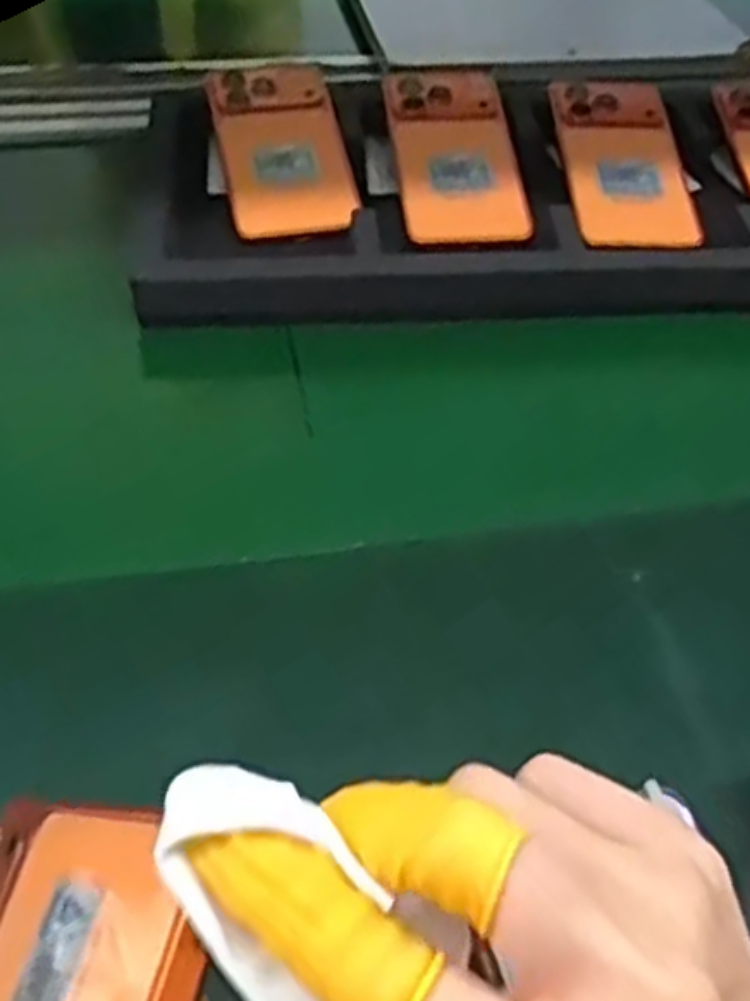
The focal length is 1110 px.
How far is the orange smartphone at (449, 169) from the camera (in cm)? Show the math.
Opposite edges: (442, 72), (472, 245)
Real size parallel to the image plane ≈ 11.0 cm
Apparent size = √((472 - 442)² + (245 - 72)²) = 176 px
Depth = focal length · real size / apparent size = 1110 · 11.0 / 176 = 69.4 cm
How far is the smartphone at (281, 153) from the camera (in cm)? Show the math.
Opposite edges: (265, 66), (302, 236)
Real size parallel to the image plane ≈ 10.7 cm
Apparent size = √((302 - 265)² + (236 - 66)²) = 174 px
Depth = focal length · real size / apparent size = 1110 · 10.7 / 174 = 68.3 cm
